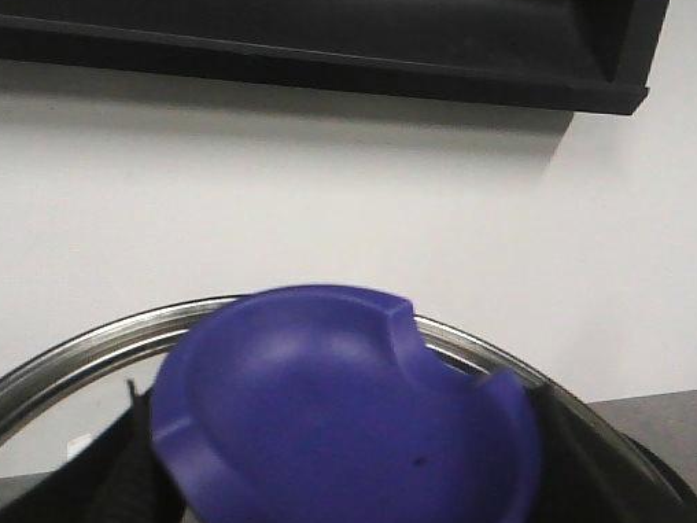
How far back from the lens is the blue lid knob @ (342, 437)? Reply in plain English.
The camera is 4.2 inches from the blue lid knob @ (342, 437).
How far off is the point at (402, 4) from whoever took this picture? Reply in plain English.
Estimated at 18.2 inches.
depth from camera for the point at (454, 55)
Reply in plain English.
It's roughly 18.6 inches from the lens.
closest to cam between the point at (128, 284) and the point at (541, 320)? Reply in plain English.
Going with the point at (128, 284).
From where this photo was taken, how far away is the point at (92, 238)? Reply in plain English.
It's roughly 18.6 inches from the lens.
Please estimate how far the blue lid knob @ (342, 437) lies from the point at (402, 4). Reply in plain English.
That's roughly 16.2 inches.
